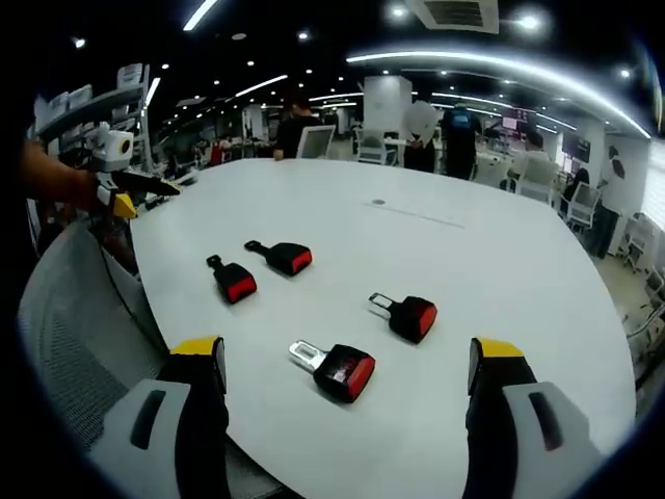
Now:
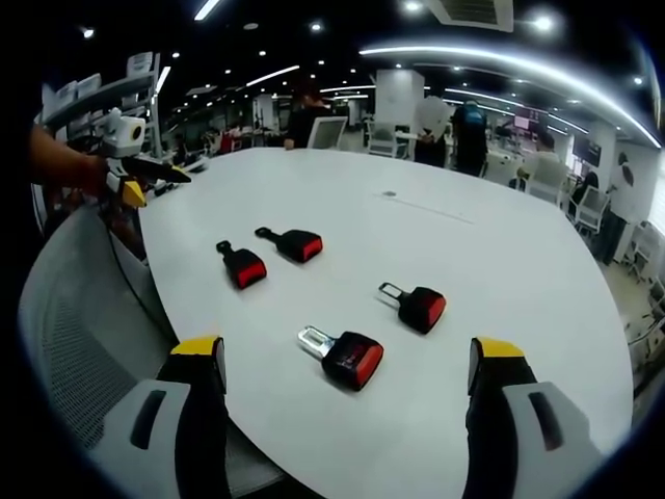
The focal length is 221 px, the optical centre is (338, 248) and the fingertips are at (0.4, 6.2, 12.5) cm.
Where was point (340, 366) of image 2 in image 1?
[331, 379]
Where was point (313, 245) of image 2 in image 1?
[302, 258]
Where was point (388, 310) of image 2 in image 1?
[379, 320]
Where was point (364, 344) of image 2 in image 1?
[355, 357]
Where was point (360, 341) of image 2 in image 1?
[351, 354]
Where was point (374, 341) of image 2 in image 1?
[365, 353]
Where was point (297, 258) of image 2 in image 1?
[287, 271]
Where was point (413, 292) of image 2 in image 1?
[403, 302]
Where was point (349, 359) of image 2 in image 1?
[340, 372]
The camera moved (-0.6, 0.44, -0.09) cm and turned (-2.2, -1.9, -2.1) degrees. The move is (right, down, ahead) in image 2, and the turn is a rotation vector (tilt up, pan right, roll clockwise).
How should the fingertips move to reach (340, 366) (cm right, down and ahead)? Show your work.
Match in image 1: (331, 379)
Lens distortion: too large to triangulate
Estimated depth ≈ 17.9 cm
Right of the camera ≈ 0.2 cm
Down from the camera ≈ 10.7 cm
From the fingertips = (right, down, depth) − fingertips = (0.2, 10.7, 17.9) − (0.4, 6.2, 12.5) = (-0.2, 4.5, 5.4) cm
Would the fingertips close on that exact spot? no
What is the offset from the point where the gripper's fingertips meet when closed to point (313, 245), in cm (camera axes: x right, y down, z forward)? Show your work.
Match in image 1: (302, 258)
Lens distortion: small
With the camera's turn undone = (302, 258) rotated by (2.2, 1.9, 2.1) degrees = (309, 248)
Parallax in x = 309 − 313 = -4 px, too small to triangulate
Estimated depth ≈ 35.5 cm
Right of the camera = (x − centre x) × depth ÷ focal length = (313 − 338) × 35.5 ÷ 221 = -4.0 cm
Down from the camera = (y − centre y) × depth ÷ focal length = (245 − 248) × 35.5 ÷ 221 = -0.5 cm
From the fingertips = (right, down, depth) − fingertips = (-4.0, -0.5, 35.5) − (0.4, 6.2, 12.5) = (-4.4, -6.7, 23.0) cm
Would the fingertips close on that exact spot? no
